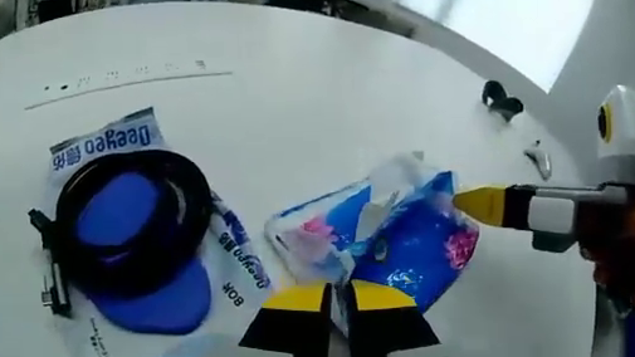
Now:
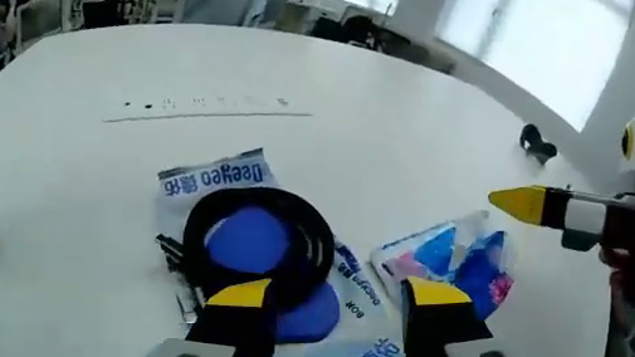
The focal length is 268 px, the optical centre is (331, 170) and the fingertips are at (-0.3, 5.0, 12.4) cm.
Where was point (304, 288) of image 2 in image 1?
[169, 264]
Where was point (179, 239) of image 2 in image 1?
[51, 213]
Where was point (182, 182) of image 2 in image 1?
[68, 155]
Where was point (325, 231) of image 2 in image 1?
[203, 194]
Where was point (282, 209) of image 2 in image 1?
[164, 172]
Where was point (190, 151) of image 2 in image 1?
[90, 124]
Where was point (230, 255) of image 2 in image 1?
[94, 227]
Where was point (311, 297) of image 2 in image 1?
[177, 276]
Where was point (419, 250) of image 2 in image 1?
[331, 214]
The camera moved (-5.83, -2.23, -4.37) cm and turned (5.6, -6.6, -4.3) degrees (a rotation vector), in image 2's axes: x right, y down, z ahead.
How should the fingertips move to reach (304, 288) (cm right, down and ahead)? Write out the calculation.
In image 1: (169, 264)
Lens distortion: too large to triangulate
Depth by eye ≈ 15.8 cm
Right of the camera ≈ -1.7 cm
Down from the camera ≈ 7.5 cm
Offset = (right, down, depth) − fingertips = (-1.7, 7.5, 15.8) − (-0.3, 5.0, 12.4) = (-1.4, 2.5, 3.4) cm
Between the fingers? no
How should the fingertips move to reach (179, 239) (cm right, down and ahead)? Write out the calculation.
In image 1: (51, 213)
Lens distortion: too large to triangulate
Depth by eye ≈ 16.0 cm
Right of the camera ≈ -10.6 cm
Down from the camera ≈ 4.8 cm
Offset = (right, down, depth) − fingertips = (-10.6, 4.8, 16.0) − (-0.3, 5.0, 12.4) = (-10.3, -0.2, 3.6) cm
Between the fingers? no
